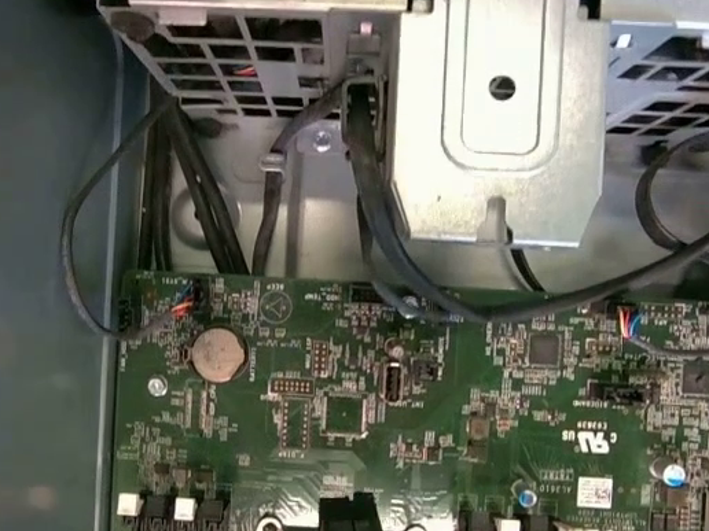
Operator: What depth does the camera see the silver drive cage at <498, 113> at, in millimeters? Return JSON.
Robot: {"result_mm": 129}
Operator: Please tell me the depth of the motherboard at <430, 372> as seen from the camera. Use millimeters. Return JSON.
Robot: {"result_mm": 202}
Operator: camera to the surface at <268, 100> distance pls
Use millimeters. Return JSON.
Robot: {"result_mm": 197}
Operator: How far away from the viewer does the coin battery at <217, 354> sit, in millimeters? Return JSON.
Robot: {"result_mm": 198}
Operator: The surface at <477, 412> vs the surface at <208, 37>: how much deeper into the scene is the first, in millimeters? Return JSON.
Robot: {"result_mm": 59}
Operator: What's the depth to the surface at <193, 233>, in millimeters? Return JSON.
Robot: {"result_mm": 222}
